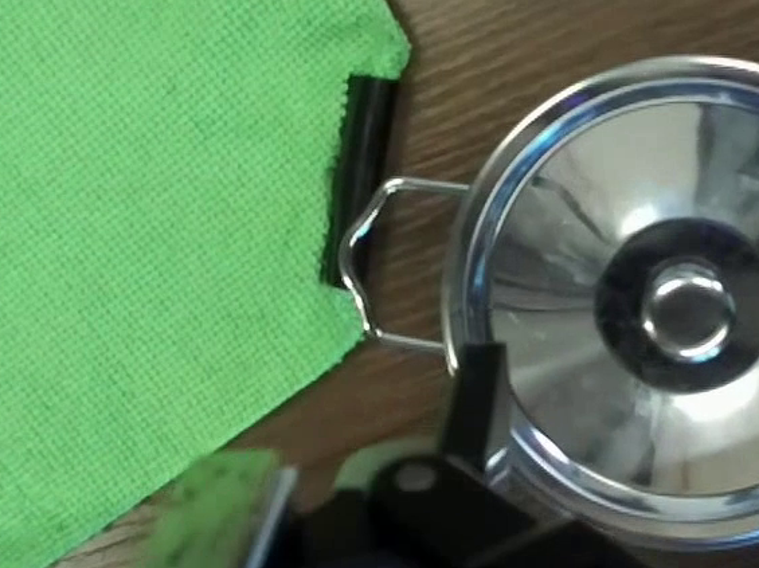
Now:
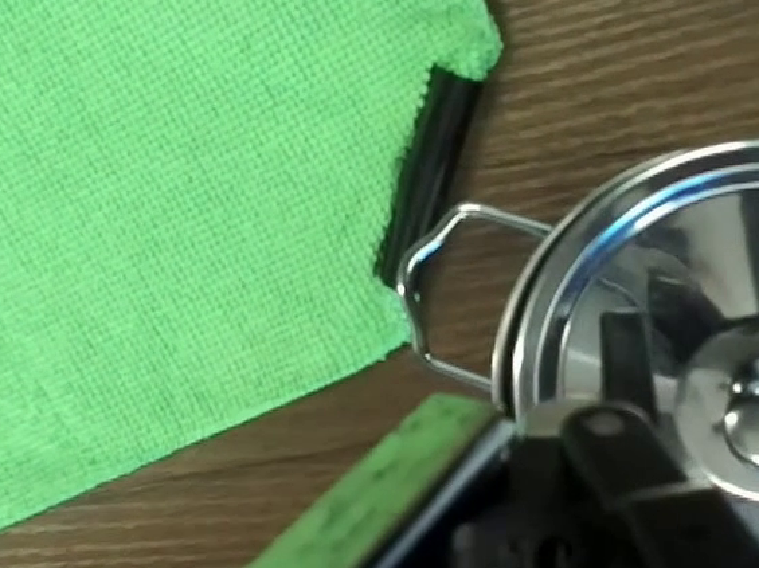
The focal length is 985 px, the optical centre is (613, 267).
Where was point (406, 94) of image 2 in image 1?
[328, 107]
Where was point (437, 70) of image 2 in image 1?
[354, 78]
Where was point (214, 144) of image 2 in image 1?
[150, 186]
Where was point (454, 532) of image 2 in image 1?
on the gripper
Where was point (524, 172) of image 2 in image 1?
[448, 161]
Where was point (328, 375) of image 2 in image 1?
[288, 389]
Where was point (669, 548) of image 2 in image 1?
on the gripper
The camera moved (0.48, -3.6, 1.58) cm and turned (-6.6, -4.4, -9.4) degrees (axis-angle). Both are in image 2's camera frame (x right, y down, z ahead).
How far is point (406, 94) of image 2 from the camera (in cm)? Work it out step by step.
In image 1: (328, 107)
Lens distortion: small
Corrected for the turn = (328, 107) rotated by (6.6, 4.4, 9.4) degrees = (441, -47)
Parallax in y = -47 - 94 = -141 px
Pixels from centre = -47 - 267 = -314 px
Depth = (focal length × move down - pixels from centre × move ahead) / parallax = (985 × (-3.6) - (-314) × 1.58) / (-141) = (-3546 - (-496.12)) / (-141) = -3049.88 / (-141) = 21.6 cm
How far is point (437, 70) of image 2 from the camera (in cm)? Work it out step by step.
In image 1: (354, 78)
Lens distortion: small
Corrected for the turn = (354, 78) rotated by (6.6, 4.4, 9.4) degrees = (470, -73)
Parallax in y = -73 - 70 = -143 px
Pixels from centre = -73 - 267 = -340 px
Depth = (focal length × move down - pixels from centre × move ahead) / parallax = (985 × (-3.6) - (-340) × 1.58) / (-143) = (-3546 - (-537.2)) / (-143) = -3008.8 / (-143) = 21.0 cm
